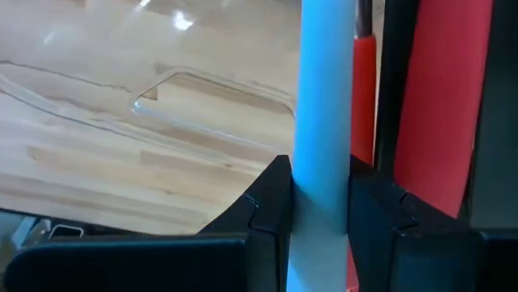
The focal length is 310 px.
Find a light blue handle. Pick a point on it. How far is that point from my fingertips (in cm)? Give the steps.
Where the fingertips would meet: pixel (321, 172), depth ~ 10.9 cm
Light blue handle: pixel (323, 74), depth ~ 8.2 cm
Ahead = object depth - fingertip depth = 8.2 - 10.9 = -2.7 cm
Right of the fingertips ~ -0.2 cm
Down from the fingertips ~ -3.0 cm
Distance = sqrt(ahead**2 + right**2 + down**2) = sqrt((-2.7)**2 + (-0.2)**2 + (-3.0)**2) = 4.0 cm
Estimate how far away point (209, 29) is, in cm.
20.2
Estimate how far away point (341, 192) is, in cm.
8.4
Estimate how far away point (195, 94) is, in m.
0.249
